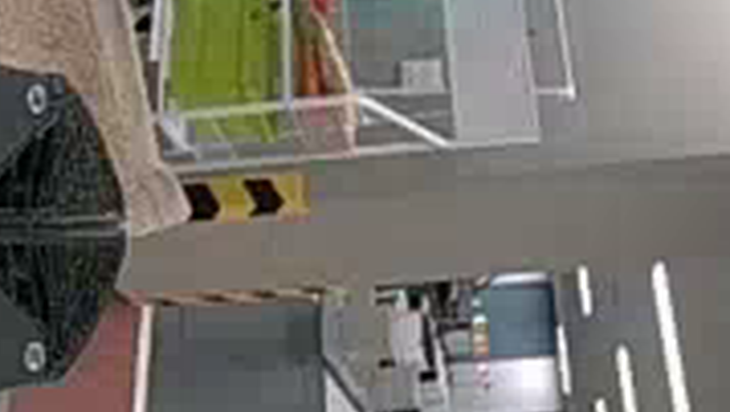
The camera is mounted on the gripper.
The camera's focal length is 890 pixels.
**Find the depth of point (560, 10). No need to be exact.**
248 cm

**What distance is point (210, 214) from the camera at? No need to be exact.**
264 cm

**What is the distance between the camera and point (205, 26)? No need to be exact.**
201 cm

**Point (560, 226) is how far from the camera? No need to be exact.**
278 cm

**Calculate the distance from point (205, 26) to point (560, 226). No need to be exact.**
133 cm

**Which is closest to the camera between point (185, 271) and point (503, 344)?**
Point (185, 271)

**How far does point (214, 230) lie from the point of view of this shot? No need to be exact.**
278 cm

